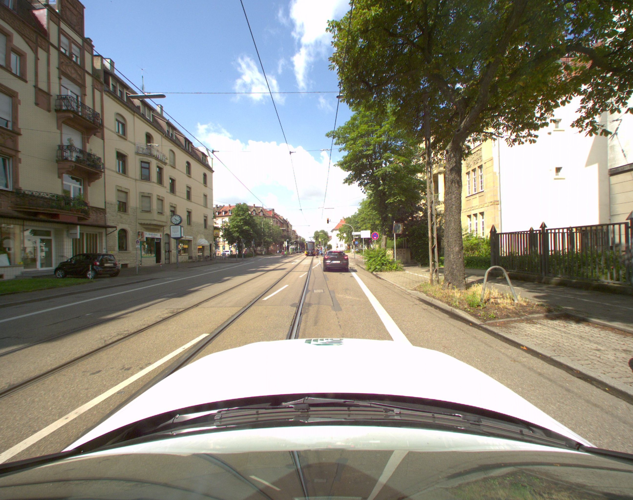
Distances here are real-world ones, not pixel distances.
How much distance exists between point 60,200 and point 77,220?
1.62 meters

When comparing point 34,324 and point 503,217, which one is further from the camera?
point 503,217

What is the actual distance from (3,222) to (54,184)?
12.8 ft

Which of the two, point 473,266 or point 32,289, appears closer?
point 32,289

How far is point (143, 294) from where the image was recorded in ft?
29.5

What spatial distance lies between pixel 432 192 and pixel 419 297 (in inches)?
153

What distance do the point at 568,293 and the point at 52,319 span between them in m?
13.8

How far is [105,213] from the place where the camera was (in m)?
19.8

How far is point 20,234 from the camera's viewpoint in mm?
14085

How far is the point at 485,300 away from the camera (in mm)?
6200

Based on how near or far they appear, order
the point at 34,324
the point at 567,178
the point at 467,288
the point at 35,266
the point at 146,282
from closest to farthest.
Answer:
1. the point at 34,324
2. the point at 467,288
3. the point at 146,282
4. the point at 35,266
5. the point at 567,178

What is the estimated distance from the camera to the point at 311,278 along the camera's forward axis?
41.2ft

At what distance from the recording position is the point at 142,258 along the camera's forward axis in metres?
23.7

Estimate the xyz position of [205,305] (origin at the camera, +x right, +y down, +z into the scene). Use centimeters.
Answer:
(-329, 161, 678)

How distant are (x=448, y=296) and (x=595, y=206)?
19.7m

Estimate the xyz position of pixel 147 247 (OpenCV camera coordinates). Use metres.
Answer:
(-19.59, -0.13, 26.83)

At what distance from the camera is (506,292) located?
21.0ft

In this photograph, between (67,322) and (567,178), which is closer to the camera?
(67,322)

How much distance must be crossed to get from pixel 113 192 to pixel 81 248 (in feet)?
18.1

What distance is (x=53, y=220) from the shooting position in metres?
15.4

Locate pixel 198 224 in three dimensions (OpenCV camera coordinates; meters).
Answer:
(-18.48, -3.62, 35.86)

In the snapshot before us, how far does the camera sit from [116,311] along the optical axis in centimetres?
638

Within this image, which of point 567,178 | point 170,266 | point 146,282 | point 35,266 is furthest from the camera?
point 170,266
